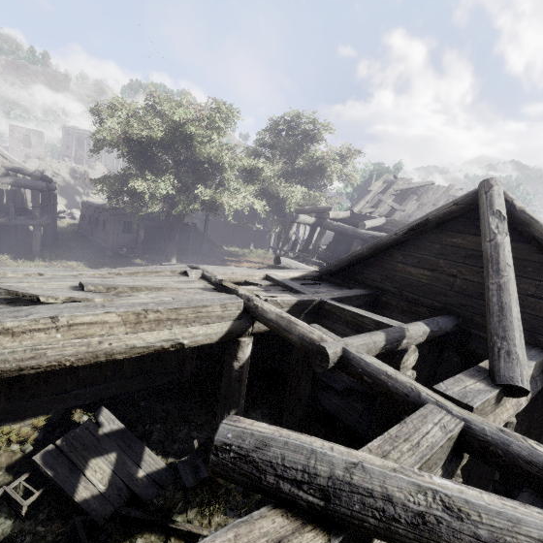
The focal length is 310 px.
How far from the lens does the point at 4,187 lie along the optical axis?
1333cm

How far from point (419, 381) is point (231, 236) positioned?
1286 inches

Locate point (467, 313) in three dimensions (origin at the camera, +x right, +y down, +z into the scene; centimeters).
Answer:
(467, 100, 735)

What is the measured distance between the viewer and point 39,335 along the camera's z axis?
13.6 feet

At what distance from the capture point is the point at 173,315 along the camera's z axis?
5.25m

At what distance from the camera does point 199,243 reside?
103 feet

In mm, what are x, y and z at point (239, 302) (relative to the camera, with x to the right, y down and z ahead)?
(-640, 605, 6124)

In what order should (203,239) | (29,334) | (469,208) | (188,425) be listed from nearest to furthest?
(29,334), (469,208), (188,425), (203,239)

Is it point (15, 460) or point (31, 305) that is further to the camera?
point (15, 460)

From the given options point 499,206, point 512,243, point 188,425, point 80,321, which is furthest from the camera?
point 188,425

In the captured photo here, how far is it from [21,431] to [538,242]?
450 inches

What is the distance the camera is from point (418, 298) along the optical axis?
27.2 ft

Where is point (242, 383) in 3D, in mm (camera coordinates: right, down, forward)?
(-619, 2434, 6710)

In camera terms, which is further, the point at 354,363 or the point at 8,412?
the point at 8,412

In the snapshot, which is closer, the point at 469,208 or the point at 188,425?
the point at 469,208

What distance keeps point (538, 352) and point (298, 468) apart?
251 inches

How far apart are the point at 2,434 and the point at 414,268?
10.3 meters

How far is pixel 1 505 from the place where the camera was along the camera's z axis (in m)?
5.64

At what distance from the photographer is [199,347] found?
354 inches

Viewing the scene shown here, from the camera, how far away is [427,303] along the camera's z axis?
8101 millimetres

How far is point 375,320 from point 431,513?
4676 mm

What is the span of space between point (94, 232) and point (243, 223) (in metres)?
15.4

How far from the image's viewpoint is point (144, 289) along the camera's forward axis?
20.1 feet
